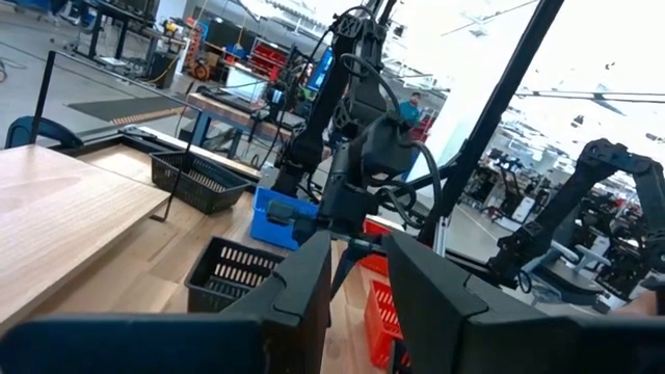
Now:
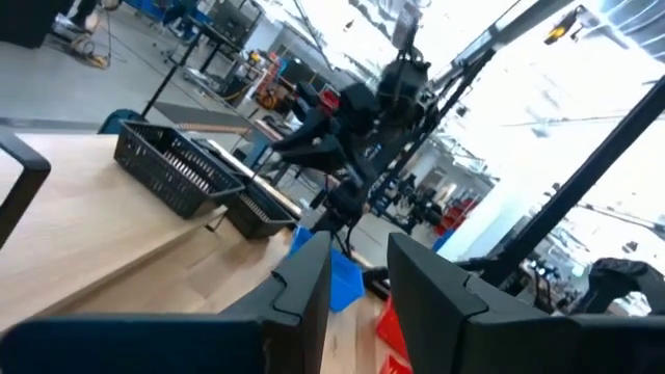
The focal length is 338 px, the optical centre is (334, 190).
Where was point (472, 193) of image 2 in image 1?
[428, 111]
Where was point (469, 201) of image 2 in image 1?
[427, 118]
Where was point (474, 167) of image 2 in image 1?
[424, 84]
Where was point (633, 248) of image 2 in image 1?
[580, 122]
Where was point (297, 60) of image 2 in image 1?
[218, 19]
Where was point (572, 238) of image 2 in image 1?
[527, 127]
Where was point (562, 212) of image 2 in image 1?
[504, 102]
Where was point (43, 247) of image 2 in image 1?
out of view
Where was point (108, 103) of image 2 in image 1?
hidden
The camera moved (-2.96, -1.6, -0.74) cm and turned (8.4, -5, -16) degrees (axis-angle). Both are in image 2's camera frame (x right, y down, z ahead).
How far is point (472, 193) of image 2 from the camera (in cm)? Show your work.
Match in image 1: (428, 111)
Lens distortion: small
Corrected for the turn = (428, 111) rotated by (-8.4, 5, 16) degrees = (470, 193)
Disparity in x = 470 − 472 = -2 px, too small to triangulate
Estimated depth ≈ 373.9 cm
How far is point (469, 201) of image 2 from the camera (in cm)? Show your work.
Match in image 1: (427, 118)
Lens distortion: small
Corrected for the turn = (427, 118) rotated by (-8.4, 5, 16) degrees = (467, 199)
Disparity in x = 467 − 469 = -2 px, too small to triangulate
Estimated depth ≈ 374.1 cm
